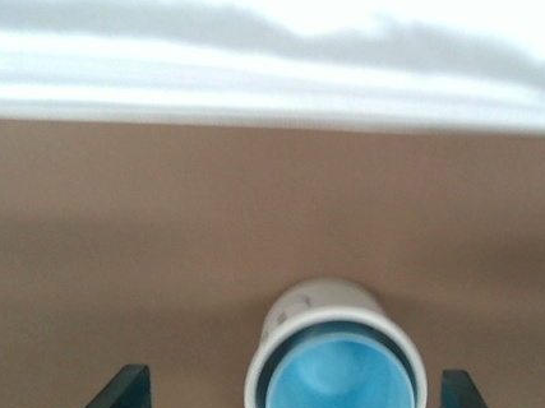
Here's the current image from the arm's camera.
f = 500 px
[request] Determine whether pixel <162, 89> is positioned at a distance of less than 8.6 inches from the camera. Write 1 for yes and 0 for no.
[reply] 0
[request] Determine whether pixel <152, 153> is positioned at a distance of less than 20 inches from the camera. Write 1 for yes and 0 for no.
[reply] 1
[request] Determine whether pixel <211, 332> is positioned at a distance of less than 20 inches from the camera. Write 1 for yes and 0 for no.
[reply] 1
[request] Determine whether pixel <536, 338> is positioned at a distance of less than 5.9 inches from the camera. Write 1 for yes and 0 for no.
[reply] 0
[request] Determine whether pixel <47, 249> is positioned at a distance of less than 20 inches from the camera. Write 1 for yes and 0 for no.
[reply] 1
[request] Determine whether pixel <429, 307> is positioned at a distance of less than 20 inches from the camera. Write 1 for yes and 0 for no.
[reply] 1
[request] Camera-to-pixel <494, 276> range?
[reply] 12.5 inches
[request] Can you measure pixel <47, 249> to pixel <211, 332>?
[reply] 4.6 inches
